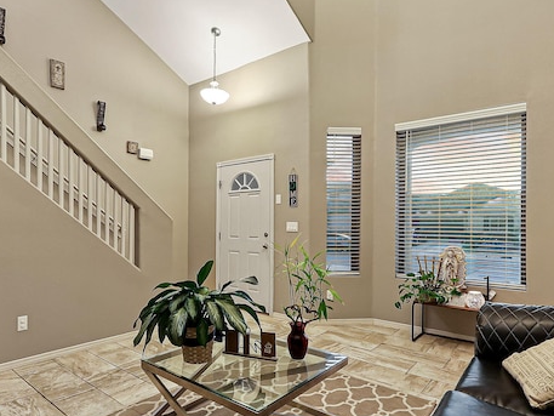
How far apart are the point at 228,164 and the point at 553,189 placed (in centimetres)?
360

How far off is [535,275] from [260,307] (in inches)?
118

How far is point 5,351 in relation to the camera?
2623 millimetres

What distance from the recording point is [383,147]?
452 centimetres

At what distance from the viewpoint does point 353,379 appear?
9.39 ft

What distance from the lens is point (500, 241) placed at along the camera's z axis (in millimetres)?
3906

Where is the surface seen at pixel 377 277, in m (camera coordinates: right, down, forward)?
(1.19, 0.84, 4.49)

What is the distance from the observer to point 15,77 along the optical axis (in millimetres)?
2770

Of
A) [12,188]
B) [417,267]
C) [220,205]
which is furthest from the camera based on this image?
[220,205]

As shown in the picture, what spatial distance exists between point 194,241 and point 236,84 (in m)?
2.44

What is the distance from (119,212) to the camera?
390 cm

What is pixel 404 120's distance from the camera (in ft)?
14.4

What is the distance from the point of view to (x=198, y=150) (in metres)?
5.60

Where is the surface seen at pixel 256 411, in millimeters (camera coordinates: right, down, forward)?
(-91, 870, 1505)

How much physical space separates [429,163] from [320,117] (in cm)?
134

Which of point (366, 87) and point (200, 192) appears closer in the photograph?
point (366, 87)

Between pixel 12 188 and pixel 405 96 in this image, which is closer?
pixel 12 188

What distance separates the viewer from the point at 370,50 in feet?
15.1

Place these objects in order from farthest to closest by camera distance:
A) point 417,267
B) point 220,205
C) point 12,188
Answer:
point 220,205
point 417,267
point 12,188

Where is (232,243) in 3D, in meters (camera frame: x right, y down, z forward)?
(-0.66, 0.51, 5.13)

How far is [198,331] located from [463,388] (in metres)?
1.34

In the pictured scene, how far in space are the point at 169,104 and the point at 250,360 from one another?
14.6ft

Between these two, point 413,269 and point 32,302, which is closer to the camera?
point 32,302
